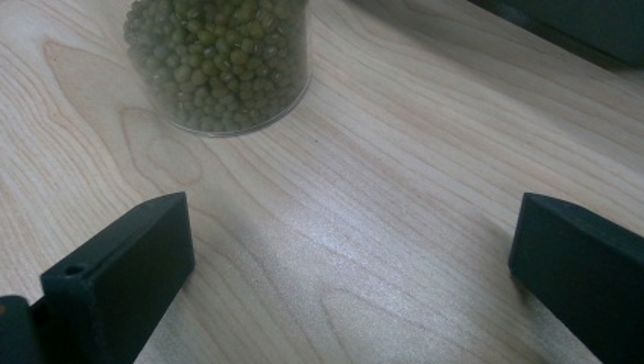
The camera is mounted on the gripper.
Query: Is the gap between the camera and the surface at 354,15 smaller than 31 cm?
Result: Yes.
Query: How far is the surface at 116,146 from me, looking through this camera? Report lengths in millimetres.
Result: Roughly 116 mm.
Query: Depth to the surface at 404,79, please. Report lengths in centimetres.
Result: It's about 12.6 cm away.
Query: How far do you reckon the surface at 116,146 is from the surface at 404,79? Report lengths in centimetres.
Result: It comes to 10.8 cm.
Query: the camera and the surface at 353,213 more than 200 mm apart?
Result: No.
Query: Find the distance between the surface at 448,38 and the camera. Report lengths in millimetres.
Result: Roughly 136 mm from the viewpoint.
